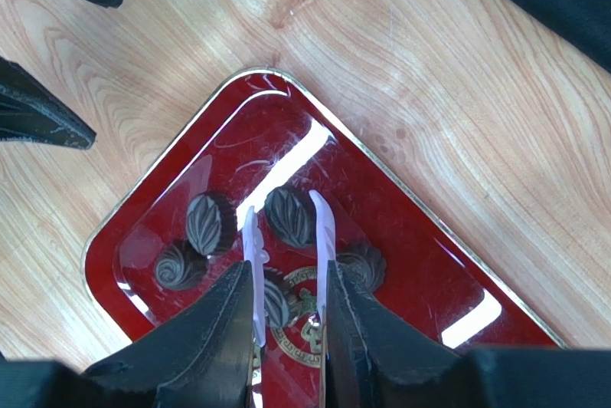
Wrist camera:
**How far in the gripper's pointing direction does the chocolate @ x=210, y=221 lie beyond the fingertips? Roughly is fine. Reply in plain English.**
Close to 3 inches.

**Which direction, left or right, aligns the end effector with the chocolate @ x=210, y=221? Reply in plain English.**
It's left for the chocolate @ x=210, y=221.

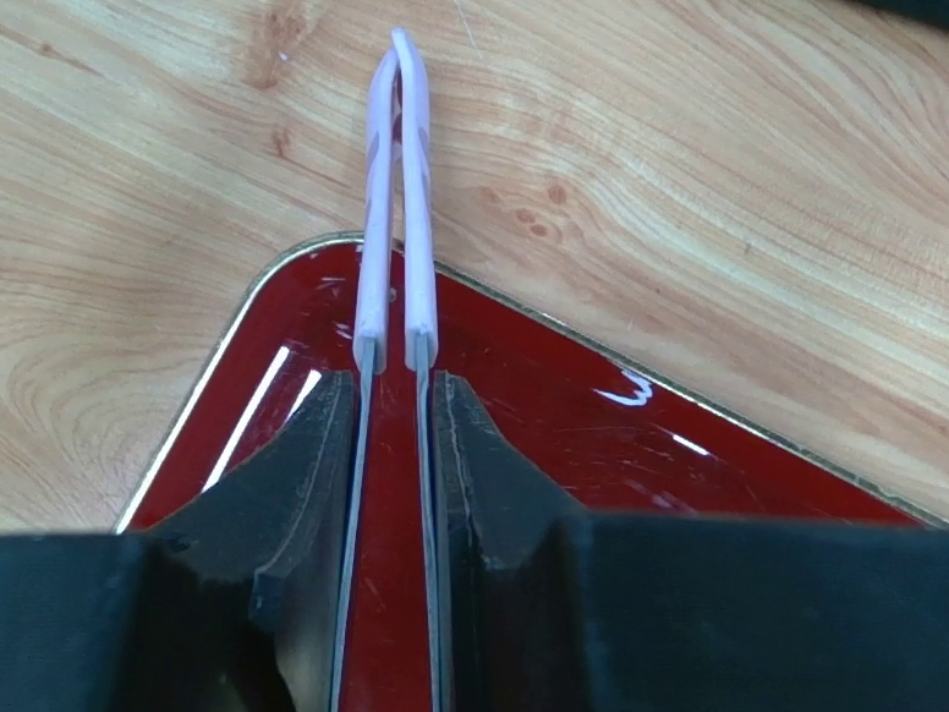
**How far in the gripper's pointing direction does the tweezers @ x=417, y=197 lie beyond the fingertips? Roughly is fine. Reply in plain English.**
Close to 2 inches.

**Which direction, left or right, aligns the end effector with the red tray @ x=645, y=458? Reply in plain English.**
It's right for the red tray @ x=645, y=458.

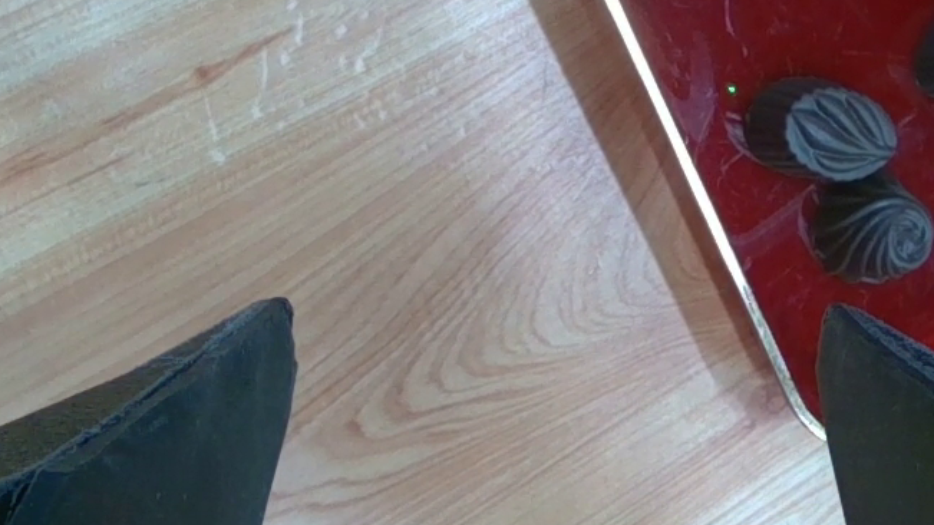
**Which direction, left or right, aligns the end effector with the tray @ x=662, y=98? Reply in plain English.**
It's right for the tray @ x=662, y=98.

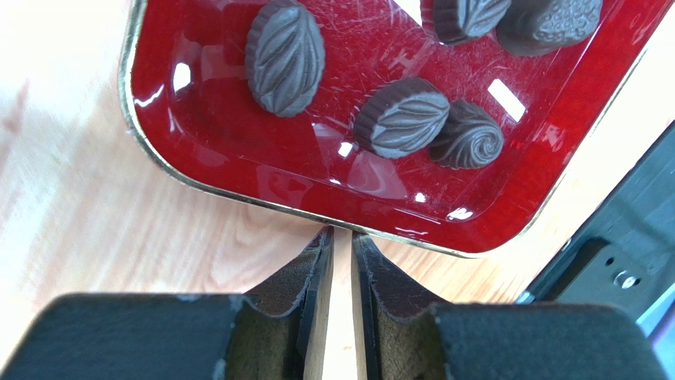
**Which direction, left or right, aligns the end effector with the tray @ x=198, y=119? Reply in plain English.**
It's left for the tray @ x=198, y=119.

